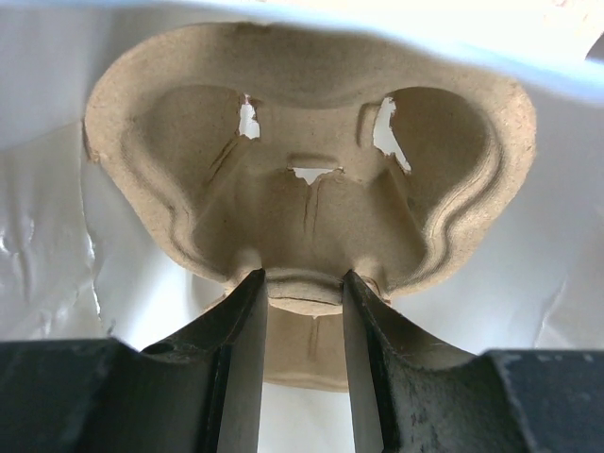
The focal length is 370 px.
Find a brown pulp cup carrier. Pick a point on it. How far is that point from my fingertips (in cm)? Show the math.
Where the fingertips would meet: at (305, 277), depth ≈ 14.9 cm
Brown pulp cup carrier: at (217, 193), depth ≈ 13.5 cm
Ahead = object depth - fingertip depth = 13.5 - 14.9 = -1.4 cm
Right of the fingertips ≈ -3.2 cm
Down from the fingertips ≈ -3.2 cm
Total distance = √(ahead² + right² + down²) = √((-1.4)² + (-3.2)² + (-3.2)²) = 4.7 cm
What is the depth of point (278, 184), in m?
0.148
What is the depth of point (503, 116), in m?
0.092
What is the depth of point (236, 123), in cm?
13.1
